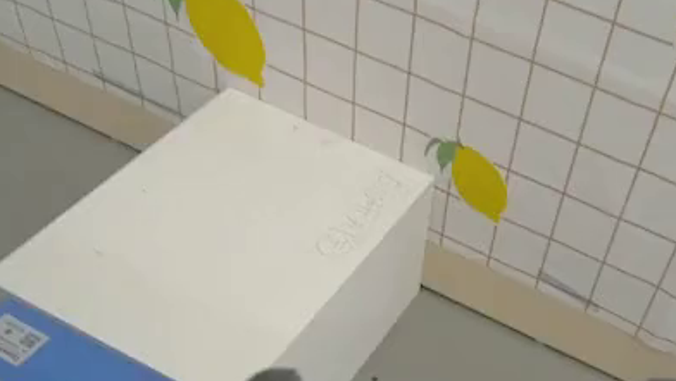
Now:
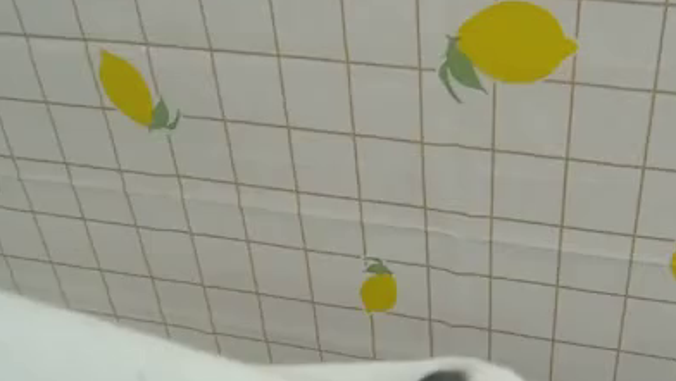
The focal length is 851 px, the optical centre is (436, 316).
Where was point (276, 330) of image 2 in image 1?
[551, 49]
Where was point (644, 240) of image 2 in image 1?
out of view
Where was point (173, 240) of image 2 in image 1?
out of view
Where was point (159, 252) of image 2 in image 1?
out of view
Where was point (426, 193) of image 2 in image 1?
out of view
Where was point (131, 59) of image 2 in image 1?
out of view
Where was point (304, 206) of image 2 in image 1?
out of view
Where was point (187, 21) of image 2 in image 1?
out of view
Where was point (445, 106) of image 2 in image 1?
out of view
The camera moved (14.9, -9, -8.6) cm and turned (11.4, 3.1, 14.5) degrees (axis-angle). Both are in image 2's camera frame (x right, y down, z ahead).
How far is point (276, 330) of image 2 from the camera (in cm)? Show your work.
Match in image 1: (551, 49)
Lens distortion: small
Without the rotation = (551, 49) rotated by (-11.4, -3.1, -14.5) degrees = (454, 212)
Shift in x = 454 − 276 = 178 px
Pixels from centre = 454 − 436 = 18 px
Depth = (focal length × move right − pixels from centre × move ahead) ÷ shift = (851 × 14.9 − 18 × (-8.6)) ÷ 178 = (12679.9 − (-154.8)) ÷ 178 = 12834.7 ÷ 178 = 72.1 cm
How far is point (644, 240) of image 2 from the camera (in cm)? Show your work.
Match in image 1: out of view, so can't triangulate
Estimated depth ≈ 57.1 cm
